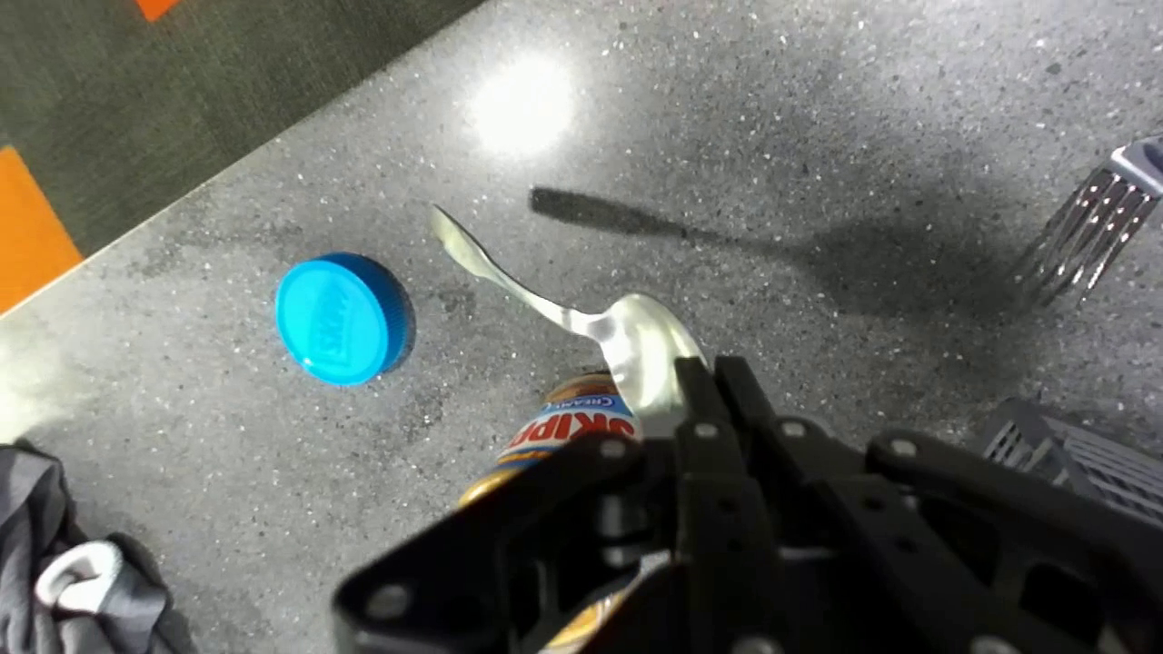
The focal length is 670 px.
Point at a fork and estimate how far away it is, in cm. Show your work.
Location: (1064, 262)
Opposite edges: (1070, 198), (1126, 243)
Size in the image = sqrt((1126 - 1070)**2 + (243 - 198)**2) = 72 px
Physical size ~ 2.8 cm
Distance = focal length * physical size / size in the image = 670 * 2.8 / 72 = 26.1 cm
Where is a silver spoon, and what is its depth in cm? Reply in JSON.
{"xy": [643, 339], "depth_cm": 19.6}
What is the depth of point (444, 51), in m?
0.321
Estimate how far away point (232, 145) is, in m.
1.518
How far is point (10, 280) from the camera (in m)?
1.858
